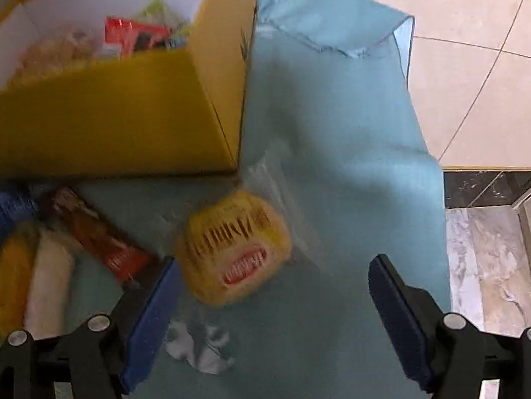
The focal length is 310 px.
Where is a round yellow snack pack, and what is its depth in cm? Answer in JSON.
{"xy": [236, 253], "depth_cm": 16.1}
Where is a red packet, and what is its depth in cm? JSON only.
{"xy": [129, 34], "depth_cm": 22.7}
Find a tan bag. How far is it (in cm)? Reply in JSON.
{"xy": [49, 51], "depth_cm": 26.5}
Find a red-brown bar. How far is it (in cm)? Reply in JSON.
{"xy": [99, 238], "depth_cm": 18.9}
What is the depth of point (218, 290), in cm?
15.7
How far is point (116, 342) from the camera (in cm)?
6.5
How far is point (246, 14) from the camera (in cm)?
26.0
